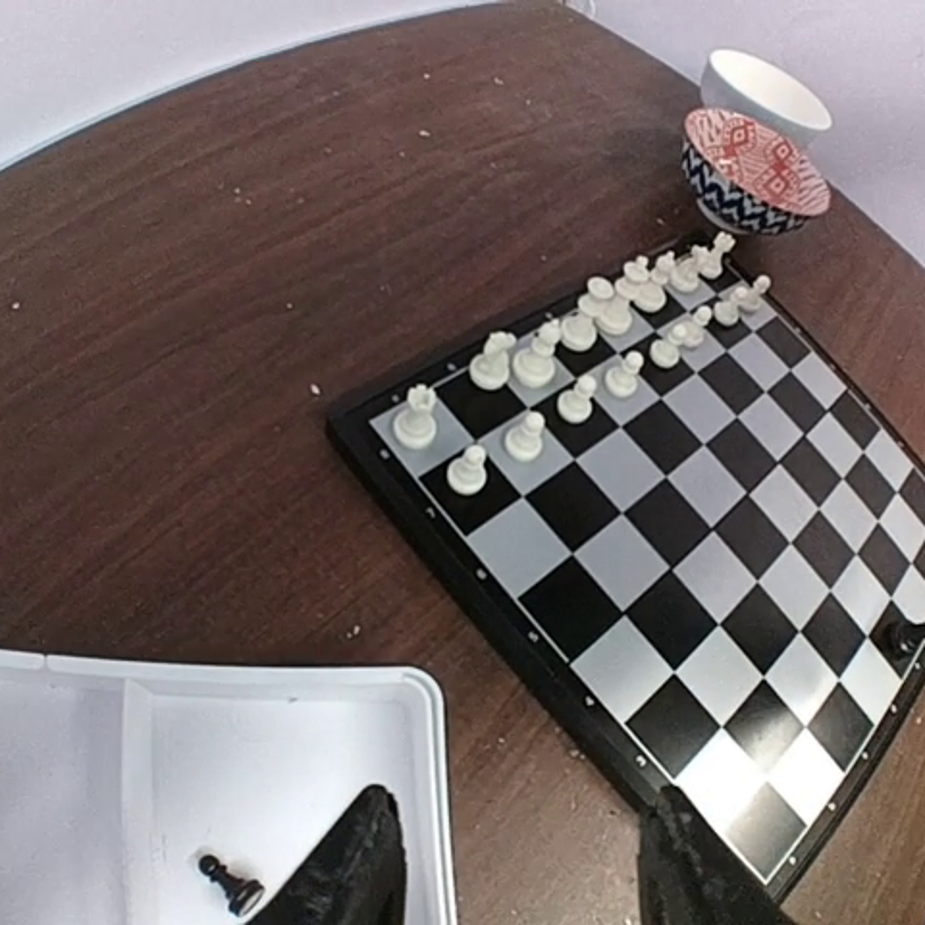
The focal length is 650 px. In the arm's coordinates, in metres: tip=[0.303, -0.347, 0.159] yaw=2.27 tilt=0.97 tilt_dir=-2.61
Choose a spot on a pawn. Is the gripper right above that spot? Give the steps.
Pawn: pixel (467, 471)
Going straight down, the gripper lands at: (438, 816)
Gap right in the image: about 0.006 m
Gap up in the image: about 0.132 m
Image right, in the arm's axes = (cos(yaw), sin(yaw)) = (cos(2.27), sin(2.27)) = (-0.644, 0.765)
Image up, in the arm's axes = (-sin(yaw), cos(yaw)) = (-0.765, -0.644)
Move = gap right * image right + gap up * image up = 0.006 * (-0.644, 0.765) + 0.132 * (-0.765, -0.644) = (-0.105, -0.080) m
New position = tip + move = (0.303, -0.347) + (-0.105, -0.080) = (0.198, -0.427) m
Distance to move = sqrt((-0.105)^2 + (-0.080)^2) = 0.132 m
Lined up (within 0.02 m)? 0.132 >= 0.02, so no
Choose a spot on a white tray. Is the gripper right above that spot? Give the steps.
White tray: pixel (60, 791)
Going straight down, the gripper lands at: (438, 816)
Gap right in the image: about -0.139 m
Gap up in the image: about -0.011 m (measured parallel to the ground, though from here the point appears above the landing spot)
Image right, in the arm's axes = (cos(yaw), sin(yaw)) = (cos(2.27), sin(2.27)) = (-0.644, 0.765)
Image up, in the arm's axes = (-sin(yaw), cos(yaw)) = (-0.765, -0.644)
Move = gap right * image right + gap up * image up = -0.139 * (-0.644, 0.765) + (-0.011) * (-0.765, -0.644) = (0.098, -0.099) m
New position = tip + move = (0.303, -0.347) + (0.098, -0.099) = (0.401, -0.446) m
Distance to move = sqrt(0.098^2 + (-0.099)^2) = 0.139 m
Lined up (within 0.02 m)? 0.139 >= 0.02, so no
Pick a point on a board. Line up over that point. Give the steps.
Board: pixel (688, 577)
Going straight down, the gripper lands at: (438, 816)
Gap right in the image: about 0.106 m
Gap up in the image: about 0.101 m
Image right, in the arm's axes = (cos(yaw), sin(yaw)) = (cos(2.27), sin(2.27)) = (-0.644, 0.765)
Image up, in the arm's axes = (-sin(yaw), cos(yaw)) = (-0.765, -0.644)
Move = gap right * image right + gap up * image up = 0.106 * (-0.644, 0.765) + 0.101 * (-0.765, -0.644) = (-0.146, 0.016) m
New position = tip + move = (0.303, -0.347) + (-0.146, 0.016) = (0.157, -0.331) m
Distance to move = sqrt((-0.146)^2 + 0.016^2) = 0.147 m
Lined up to begin with (within 0.02 m)? 0.147 >= 0.02, so no
